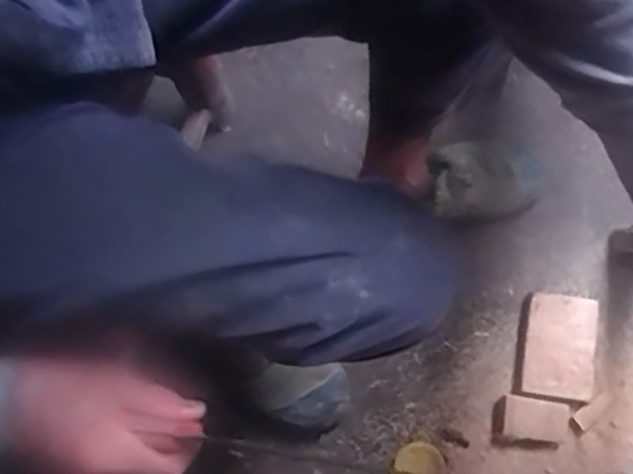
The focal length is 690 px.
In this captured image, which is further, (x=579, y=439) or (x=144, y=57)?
(x=579, y=439)

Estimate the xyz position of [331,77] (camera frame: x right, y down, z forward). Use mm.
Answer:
(23, -216, 923)

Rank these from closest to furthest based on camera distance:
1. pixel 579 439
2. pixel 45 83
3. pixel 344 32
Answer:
pixel 45 83
pixel 344 32
pixel 579 439

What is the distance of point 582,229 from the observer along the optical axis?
86.1 cm

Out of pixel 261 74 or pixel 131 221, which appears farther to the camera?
pixel 261 74

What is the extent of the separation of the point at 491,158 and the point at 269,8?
43.7 cm

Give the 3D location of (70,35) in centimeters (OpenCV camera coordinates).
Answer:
(-14.9, -12.6, 44.7)

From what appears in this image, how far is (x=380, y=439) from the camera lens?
82.6 centimetres

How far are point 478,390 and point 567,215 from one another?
0.255 m

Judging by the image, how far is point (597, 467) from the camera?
786 millimetres

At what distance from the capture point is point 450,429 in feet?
2.687

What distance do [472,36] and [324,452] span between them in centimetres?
53.3

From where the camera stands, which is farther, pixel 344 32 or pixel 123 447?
pixel 344 32

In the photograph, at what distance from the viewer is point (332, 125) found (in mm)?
918

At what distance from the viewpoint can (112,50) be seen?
485mm

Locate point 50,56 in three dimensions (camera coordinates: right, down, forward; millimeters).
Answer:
(-160, -112, 446)

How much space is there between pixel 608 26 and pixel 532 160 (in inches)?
24.94

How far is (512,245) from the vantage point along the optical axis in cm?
87.9

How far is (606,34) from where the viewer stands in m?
0.283

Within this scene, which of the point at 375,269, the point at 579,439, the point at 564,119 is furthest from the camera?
the point at 564,119

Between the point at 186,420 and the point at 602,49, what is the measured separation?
1.133 feet

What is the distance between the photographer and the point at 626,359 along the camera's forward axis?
2.685ft

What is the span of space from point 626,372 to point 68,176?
26.64 inches
